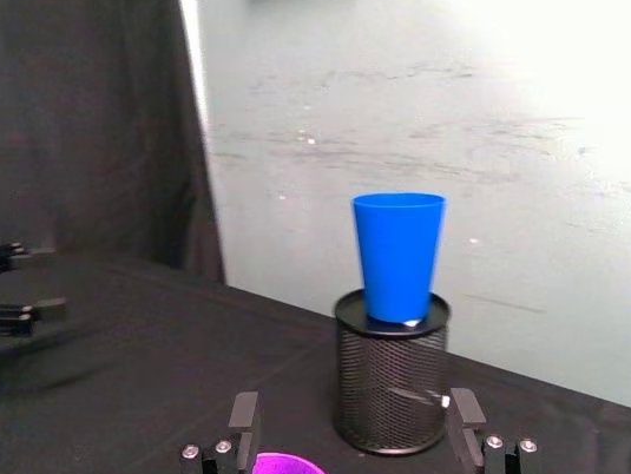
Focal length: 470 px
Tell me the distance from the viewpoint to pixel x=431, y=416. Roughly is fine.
33 cm
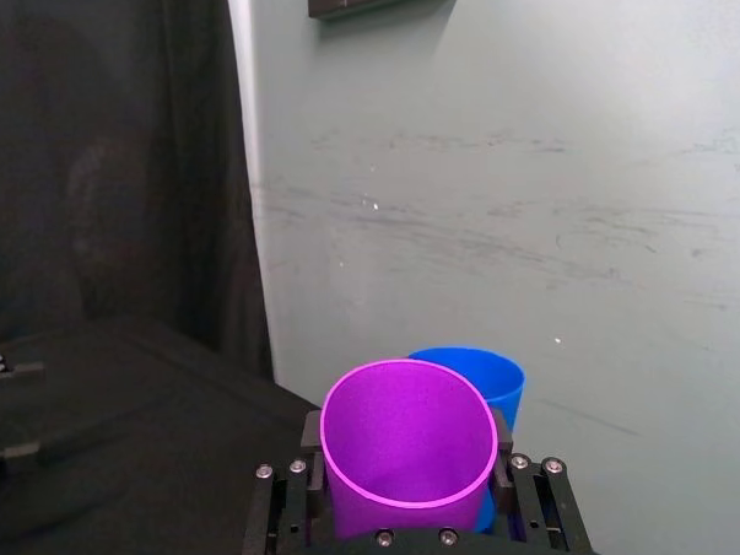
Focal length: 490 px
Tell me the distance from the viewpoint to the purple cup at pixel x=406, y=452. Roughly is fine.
17 cm
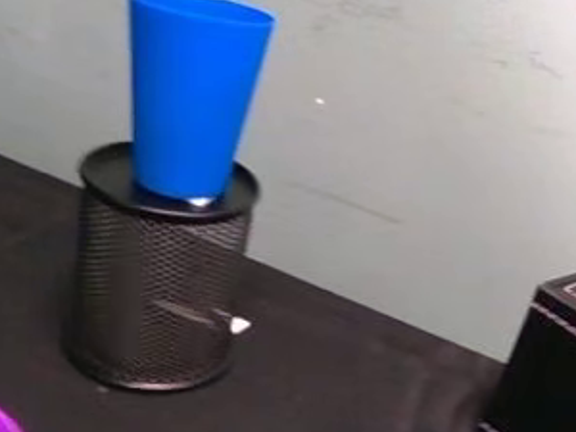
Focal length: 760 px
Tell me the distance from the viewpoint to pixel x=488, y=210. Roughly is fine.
70 cm
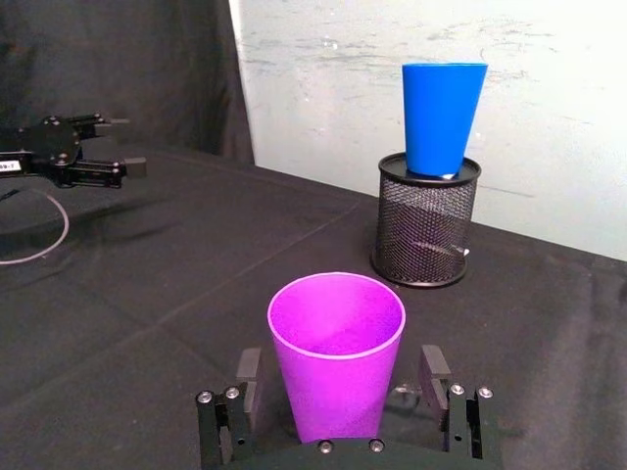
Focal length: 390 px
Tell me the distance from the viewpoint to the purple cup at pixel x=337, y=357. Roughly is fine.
15 cm
